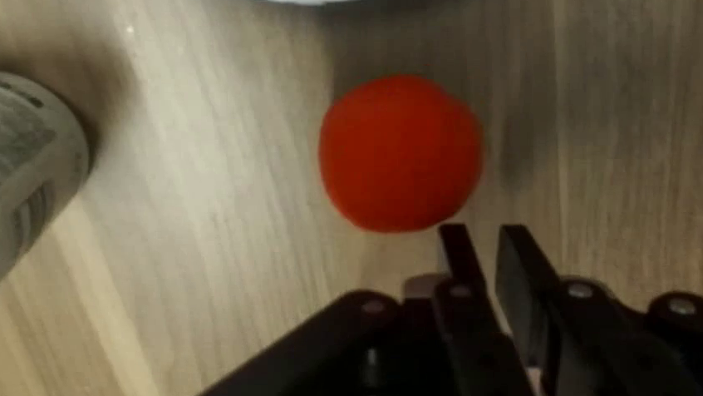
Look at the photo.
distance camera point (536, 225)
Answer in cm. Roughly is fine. Roughly 21 centimetres from the viewpoint.
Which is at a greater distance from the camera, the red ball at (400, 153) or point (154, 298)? The more distant is point (154, 298).
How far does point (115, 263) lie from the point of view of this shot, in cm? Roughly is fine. Roughly 20 centimetres from the viewpoint.
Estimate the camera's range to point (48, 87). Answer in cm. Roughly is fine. Somewhere near 18 centimetres.
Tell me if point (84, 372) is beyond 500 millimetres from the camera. No
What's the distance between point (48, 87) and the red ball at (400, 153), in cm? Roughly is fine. roughly 11 centimetres
